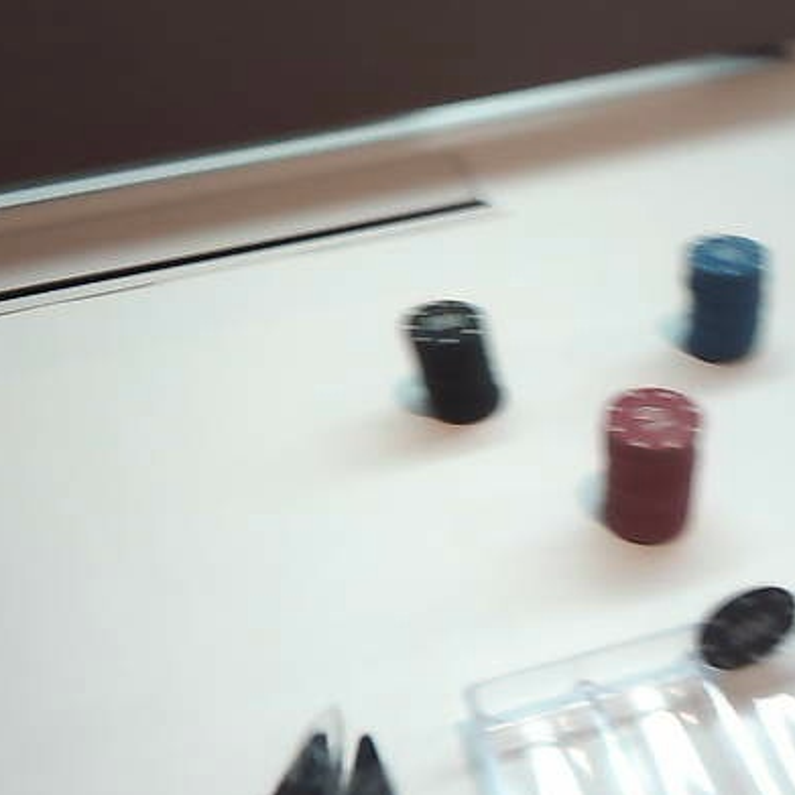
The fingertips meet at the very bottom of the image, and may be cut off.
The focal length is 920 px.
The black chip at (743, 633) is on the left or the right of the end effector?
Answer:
right
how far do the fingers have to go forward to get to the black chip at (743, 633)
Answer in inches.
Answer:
7.0 in
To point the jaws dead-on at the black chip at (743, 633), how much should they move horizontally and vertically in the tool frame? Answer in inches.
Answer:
right 4.6 in, down 5.7 in
